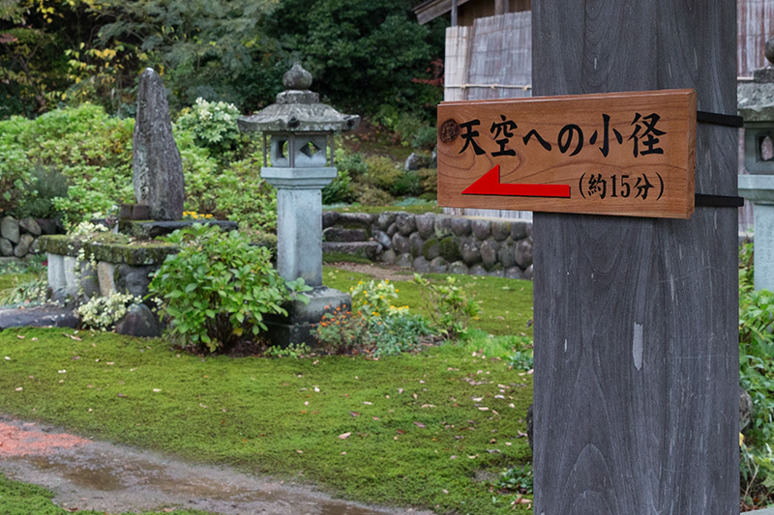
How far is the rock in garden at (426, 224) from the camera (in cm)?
1177.3
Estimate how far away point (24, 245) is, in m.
11.047
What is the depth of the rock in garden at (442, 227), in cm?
1159.4
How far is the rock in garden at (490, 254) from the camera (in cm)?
1104.7
